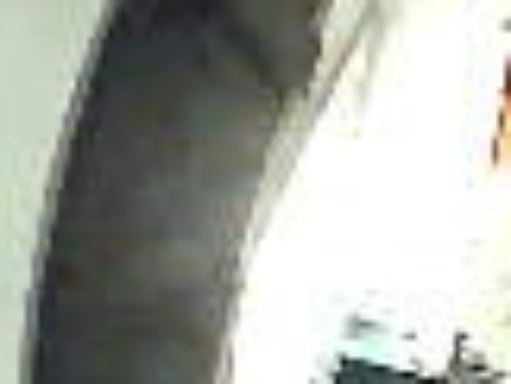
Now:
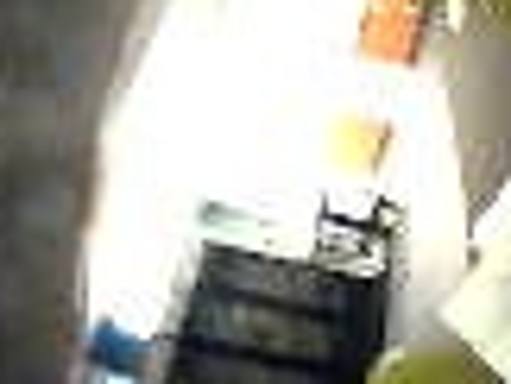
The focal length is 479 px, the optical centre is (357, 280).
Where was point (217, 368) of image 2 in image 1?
out of view
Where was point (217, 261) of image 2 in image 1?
[351, 374]
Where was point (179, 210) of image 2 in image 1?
[320, 326]
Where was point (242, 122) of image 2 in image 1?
[382, 241]
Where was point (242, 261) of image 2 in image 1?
[376, 375]
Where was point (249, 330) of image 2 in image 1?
out of view
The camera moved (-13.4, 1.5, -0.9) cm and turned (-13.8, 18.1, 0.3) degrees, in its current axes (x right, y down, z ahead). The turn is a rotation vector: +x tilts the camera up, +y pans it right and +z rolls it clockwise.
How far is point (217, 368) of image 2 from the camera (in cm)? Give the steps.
Match in image 1: out of view, so can't triangulate
Estimated depth ≈ 394.0 cm
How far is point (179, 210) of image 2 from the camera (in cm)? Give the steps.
Match in image 1: (320, 326)
Lens distortion: too large to triangulate
Estimated depth ≈ 431.4 cm
